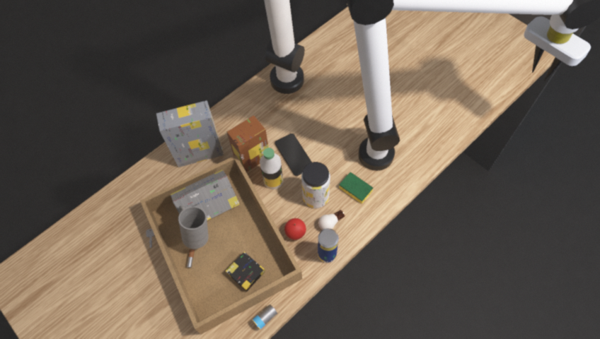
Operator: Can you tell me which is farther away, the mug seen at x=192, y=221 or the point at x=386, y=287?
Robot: The point at x=386, y=287
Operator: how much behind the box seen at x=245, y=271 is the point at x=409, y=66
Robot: 0.35 m
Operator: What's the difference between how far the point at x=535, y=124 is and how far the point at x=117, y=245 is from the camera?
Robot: 1.20 m
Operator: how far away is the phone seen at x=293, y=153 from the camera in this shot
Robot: 1.51 m
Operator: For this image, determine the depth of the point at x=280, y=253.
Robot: 1.37 m
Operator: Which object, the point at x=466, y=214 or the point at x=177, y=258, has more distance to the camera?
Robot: The point at x=466, y=214
